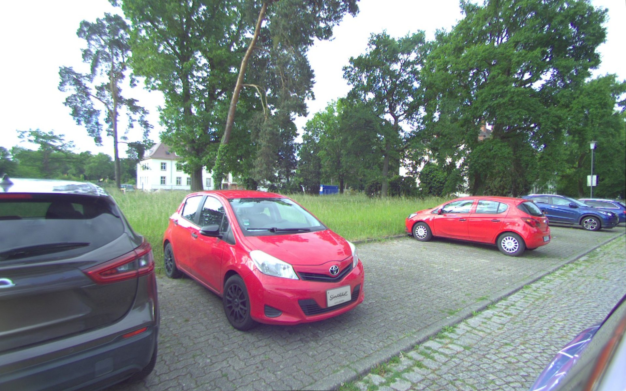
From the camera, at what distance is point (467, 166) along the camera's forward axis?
37.5m

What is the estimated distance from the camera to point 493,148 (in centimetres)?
3439

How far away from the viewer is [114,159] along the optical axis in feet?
125

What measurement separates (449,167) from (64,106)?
48.5 m

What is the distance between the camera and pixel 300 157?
5742 centimetres

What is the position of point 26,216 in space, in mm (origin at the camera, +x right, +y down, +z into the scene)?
(-1974, 169, 2266)

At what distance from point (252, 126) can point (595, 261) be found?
72.2 feet

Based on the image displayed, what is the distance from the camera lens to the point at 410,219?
1058 cm

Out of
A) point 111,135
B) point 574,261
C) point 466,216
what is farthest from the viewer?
point 111,135

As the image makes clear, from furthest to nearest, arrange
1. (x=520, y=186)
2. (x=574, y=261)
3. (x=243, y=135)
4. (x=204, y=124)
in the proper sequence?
(x=520, y=186)
(x=204, y=124)
(x=243, y=135)
(x=574, y=261)

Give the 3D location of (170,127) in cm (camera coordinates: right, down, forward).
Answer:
(-1293, -575, 3017)

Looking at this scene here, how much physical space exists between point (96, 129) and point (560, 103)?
51483mm

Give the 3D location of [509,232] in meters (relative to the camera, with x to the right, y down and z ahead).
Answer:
(5.16, 1.01, 8.33)

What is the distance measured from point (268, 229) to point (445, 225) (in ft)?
23.9

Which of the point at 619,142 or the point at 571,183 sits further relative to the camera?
the point at 571,183

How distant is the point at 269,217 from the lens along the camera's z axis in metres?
5.60

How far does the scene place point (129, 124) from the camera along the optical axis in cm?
4096

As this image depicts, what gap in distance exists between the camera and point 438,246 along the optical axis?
9.12 meters

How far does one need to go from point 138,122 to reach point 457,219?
40756 mm

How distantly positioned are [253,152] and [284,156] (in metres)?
31.0

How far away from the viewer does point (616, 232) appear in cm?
1373

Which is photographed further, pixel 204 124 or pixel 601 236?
pixel 204 124

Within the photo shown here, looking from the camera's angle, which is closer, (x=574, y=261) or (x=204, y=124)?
(x=574, y=261)
